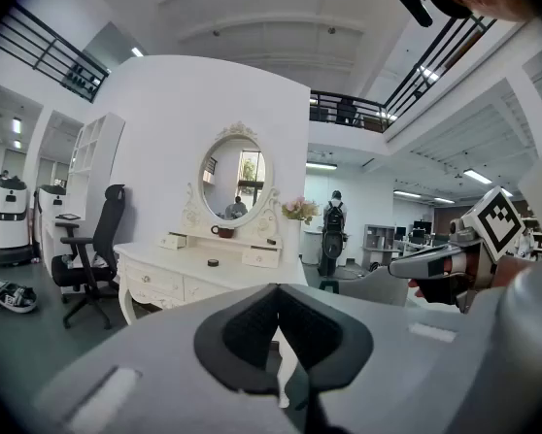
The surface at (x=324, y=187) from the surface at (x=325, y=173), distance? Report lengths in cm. 39.3cm
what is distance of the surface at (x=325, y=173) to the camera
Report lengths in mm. 3585mm
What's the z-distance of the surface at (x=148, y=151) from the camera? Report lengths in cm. 104.3cm
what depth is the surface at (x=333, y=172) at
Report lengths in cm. 356.7cm
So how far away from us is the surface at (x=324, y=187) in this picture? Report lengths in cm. 358.8cm
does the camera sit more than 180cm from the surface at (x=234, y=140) nope
